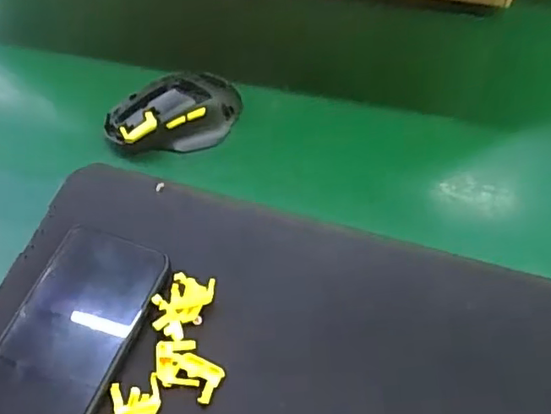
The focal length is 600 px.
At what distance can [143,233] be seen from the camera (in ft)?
1.37

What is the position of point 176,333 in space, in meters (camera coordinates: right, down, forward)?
(-0.064, 0.080, 0.374)

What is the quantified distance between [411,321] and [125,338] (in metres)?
0.18

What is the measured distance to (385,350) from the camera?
0.39 metres

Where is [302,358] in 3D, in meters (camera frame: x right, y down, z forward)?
(0.015, 0.094, 0.377)

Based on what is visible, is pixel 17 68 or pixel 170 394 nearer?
pixel 170 394

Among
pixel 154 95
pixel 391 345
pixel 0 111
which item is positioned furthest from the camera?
pixel 0 111

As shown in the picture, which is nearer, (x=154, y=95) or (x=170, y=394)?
(x=170, y=394)

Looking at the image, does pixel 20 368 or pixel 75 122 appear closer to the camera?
pixel 20 368

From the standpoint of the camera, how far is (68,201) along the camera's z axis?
43.6cm

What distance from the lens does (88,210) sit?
0.43m

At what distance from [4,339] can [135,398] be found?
0.10 m

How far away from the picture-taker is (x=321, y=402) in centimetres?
36.3

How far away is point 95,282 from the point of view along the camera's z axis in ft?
1.28

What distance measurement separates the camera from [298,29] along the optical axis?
788 millimetres

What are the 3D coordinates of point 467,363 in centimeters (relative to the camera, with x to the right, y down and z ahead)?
(11.4, 9.7, 38.9)

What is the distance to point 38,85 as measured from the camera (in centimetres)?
71.0

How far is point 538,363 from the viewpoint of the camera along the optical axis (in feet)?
1.27

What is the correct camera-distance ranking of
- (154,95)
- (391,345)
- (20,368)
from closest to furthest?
(20,368) < (391,345) < (154,95)

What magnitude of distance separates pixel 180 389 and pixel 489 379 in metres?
0.19

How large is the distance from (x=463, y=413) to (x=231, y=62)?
581 mm

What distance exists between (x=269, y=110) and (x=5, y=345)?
11.72 inches

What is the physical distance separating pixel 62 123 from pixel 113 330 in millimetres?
420
